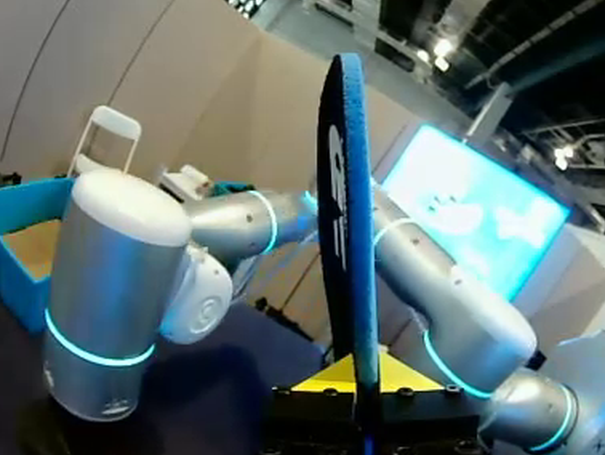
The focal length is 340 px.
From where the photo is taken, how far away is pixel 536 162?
6.13 m

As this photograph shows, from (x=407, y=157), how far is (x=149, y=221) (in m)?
1.98

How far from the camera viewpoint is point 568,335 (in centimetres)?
199.5

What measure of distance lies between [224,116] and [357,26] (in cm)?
563.5

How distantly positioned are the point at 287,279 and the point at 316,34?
6536 millimetres

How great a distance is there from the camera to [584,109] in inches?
156.66

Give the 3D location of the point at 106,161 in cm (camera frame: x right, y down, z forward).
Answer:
(-164.2, -52.1, 241.9)

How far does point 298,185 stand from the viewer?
96.59 inches

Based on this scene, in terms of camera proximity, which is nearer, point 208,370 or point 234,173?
point 208,370

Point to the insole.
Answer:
(346, 201)

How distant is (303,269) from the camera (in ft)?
8.16

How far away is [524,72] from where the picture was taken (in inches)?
172.59

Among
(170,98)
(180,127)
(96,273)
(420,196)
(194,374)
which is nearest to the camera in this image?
(96,273)

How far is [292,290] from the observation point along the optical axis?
2.54 metres

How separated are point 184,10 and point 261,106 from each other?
1012 millimetres

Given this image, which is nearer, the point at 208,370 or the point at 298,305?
the point at 208,370

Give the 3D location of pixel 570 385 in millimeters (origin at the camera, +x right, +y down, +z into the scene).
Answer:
(419, 266, 377)

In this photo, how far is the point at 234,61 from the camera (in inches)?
101.95
